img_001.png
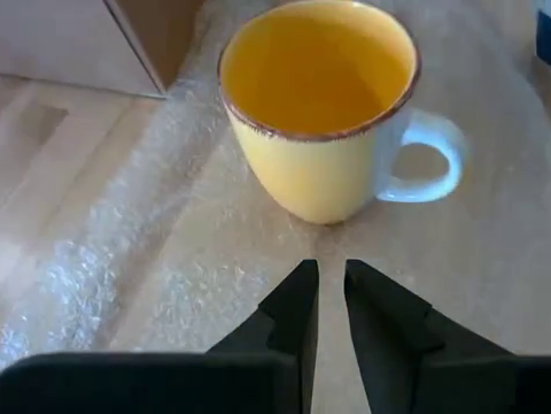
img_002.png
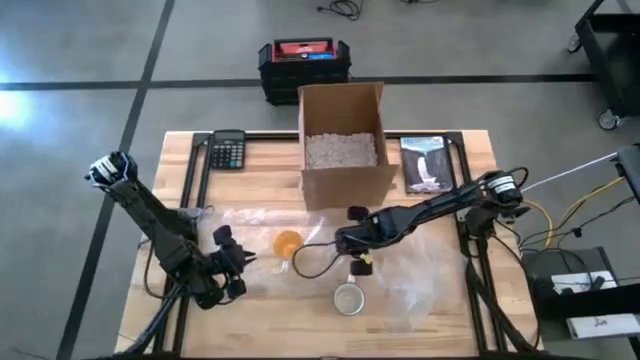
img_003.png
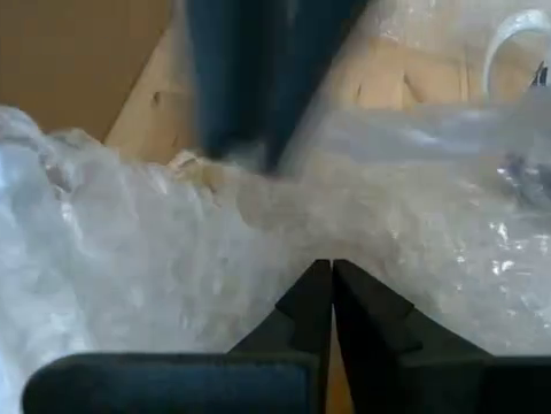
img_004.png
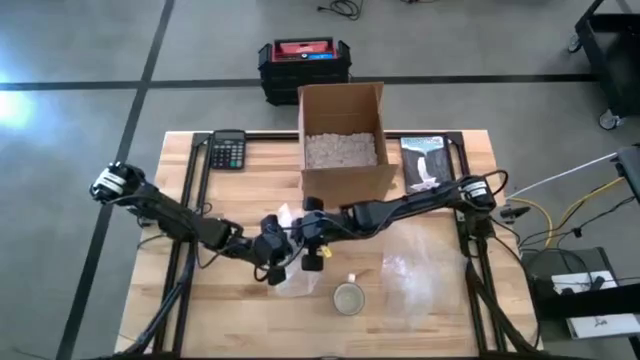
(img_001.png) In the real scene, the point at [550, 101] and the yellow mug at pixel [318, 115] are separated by 17.3 cm, point to point.
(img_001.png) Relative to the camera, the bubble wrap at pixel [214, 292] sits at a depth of 22.4 cm.
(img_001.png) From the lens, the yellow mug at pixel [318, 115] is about 22.5 cm away.
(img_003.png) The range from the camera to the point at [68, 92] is 21.8 cm.
